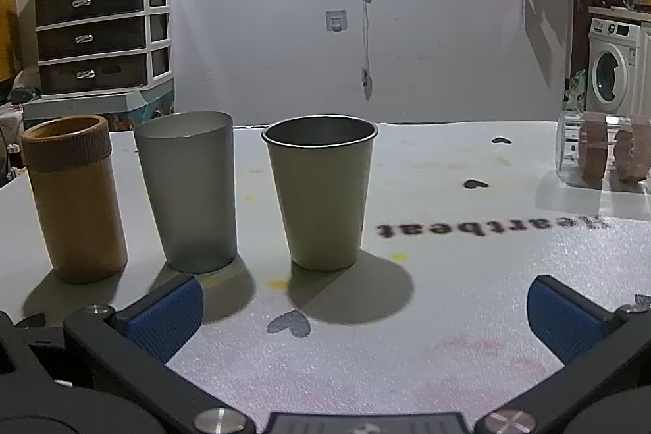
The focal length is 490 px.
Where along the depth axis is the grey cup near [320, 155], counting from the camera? 32.1 cm
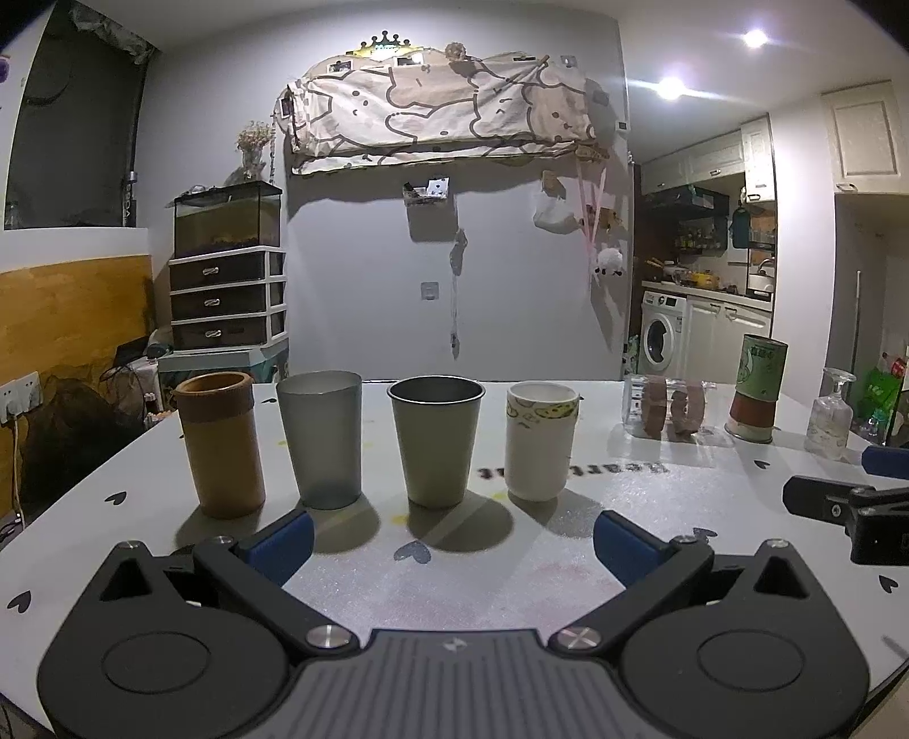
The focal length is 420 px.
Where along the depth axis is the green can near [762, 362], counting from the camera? 47.0 cm
